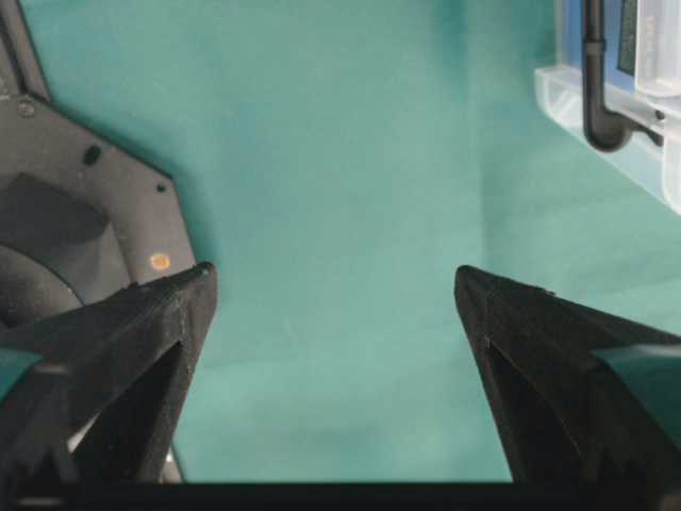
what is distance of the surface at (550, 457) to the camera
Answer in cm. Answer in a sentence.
The surface at (550, 457) lies at roughly 12.4 cm from the camera.
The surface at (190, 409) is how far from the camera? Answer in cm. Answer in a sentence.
The surface at (190, 409) lies at roughly 46.7 cm from the camera.
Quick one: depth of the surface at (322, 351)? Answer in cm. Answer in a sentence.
From the lens, the surface at (322, 351) is about 45.7 cm away.
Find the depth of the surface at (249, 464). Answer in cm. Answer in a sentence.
Along the camera's viewing axis, the surface at (249, 464) is 49.4 cm out.
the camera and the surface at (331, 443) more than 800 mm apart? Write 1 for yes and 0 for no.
0
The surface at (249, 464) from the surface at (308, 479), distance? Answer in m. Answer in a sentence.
The segment joining the surface at (249, 464) and the surface at (308, 479) has a length of 0.046 m.
